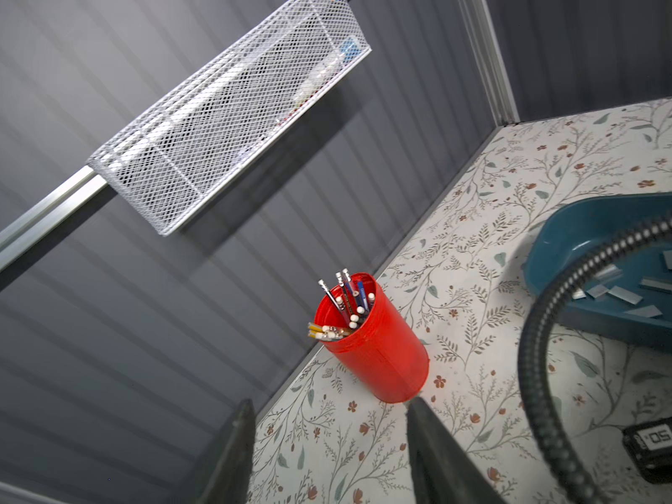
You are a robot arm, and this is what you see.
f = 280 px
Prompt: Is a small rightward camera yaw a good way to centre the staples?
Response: yes

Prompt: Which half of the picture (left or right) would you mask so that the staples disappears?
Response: right

